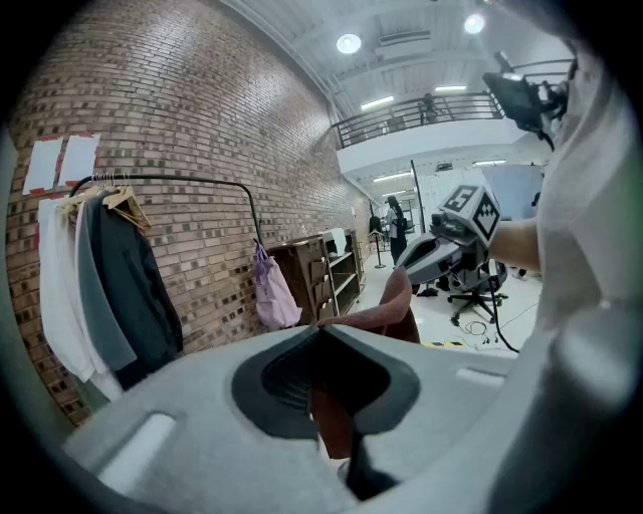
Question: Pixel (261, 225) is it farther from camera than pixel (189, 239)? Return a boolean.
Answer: true

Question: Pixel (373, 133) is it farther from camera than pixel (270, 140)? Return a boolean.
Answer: true

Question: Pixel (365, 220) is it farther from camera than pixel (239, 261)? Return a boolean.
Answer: true

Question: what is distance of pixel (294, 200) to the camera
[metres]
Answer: 1.83

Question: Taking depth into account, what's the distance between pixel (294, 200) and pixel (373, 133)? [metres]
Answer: 3.32

